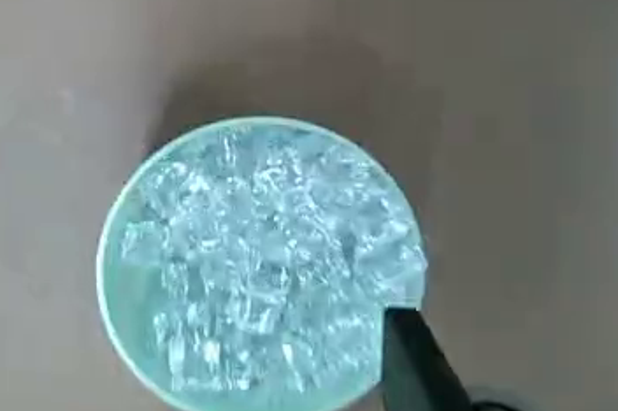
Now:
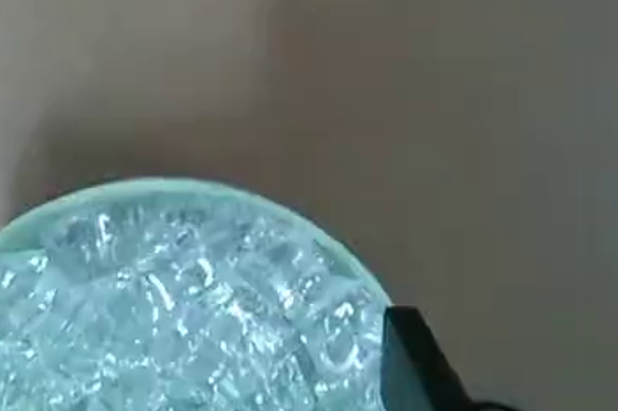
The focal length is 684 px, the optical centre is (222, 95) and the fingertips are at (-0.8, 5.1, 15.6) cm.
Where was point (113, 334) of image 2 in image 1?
[227, 223]
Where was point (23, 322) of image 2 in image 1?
[174, 209]
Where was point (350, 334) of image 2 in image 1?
[383, 220]
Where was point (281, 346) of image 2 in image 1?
[337, 230]
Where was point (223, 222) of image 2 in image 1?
[307, 146]
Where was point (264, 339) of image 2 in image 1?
[326, 225]
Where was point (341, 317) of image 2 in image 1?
[379, 208]
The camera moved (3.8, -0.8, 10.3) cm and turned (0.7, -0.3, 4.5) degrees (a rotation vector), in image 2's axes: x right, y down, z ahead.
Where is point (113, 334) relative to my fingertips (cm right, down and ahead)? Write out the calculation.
Match in image 1: (227, 223)
Lens distortion: small
Corrected for the turn = (227, 223) rotated by (-0.7, 0.3, -4.5) degrees = (241, 231)
Parallax in x = 241 - 113 = 128 px
Pixels from centre = 241 - 222 = 19 px
Depth = (focal length · move right - pixels from centre · move ahead) / parallax = (684 · 3.8 - 19 · 10.3) / 128 = (2599.2 - 195.7) / 128 = 2403.5 / 128 = 18.8 cm
Right of the camera = (x - centre x) · depth / focal length = (113 - 222) · 18.8 / 684 = -3.0 cm
Down from the camera = (y - centre y) · depth / focal length = (334 - 95) · 18.8 / 684 = 6.6 cm
Offset = (right, down, depth) - fingertips = (-3.0, 6.6, 18.8) - (-0.8, 5.1, 15.6) = (-2.2, 1.5, 3.2) cm
Is that point where the fingertips would close? no
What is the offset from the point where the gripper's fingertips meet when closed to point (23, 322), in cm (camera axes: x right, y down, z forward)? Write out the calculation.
Match in image 1: (174, 209)
Lens distortion: small
Corrected for the turn = (174, 209) rotated by (-0.7, 0.3, -4.5) degrees = (187, 221)
Parallax in x = 187 - 23 = 164 px
Pixels from centre = 187 - 222 = -35 px
Depth = (focal length · move right - pixels from centre · move ahead) / parallax = (684 · 3.8 - (-35) · 10.3) / 164 = (2599.2 - (-360.5)) / 164 = 2959.7 / 164 = 18.0 cm
Right of the camera = (x - centre x) · depth / focal length = (23 - 222) · 18.0 / 684 = -5.2 cm
Down from the camera = (y - centre y) · depth / focal length = (322 - 95) · 18.0 / 684 = 6.0 cm
Offset = (right, down, depth) - fingertips = (-5.2, 6.0, 18.0) - (-0.8, 5.1, 15.6) = (-4.4, 0.9, 2.4) cm
Is that point where the fingertips would close? no
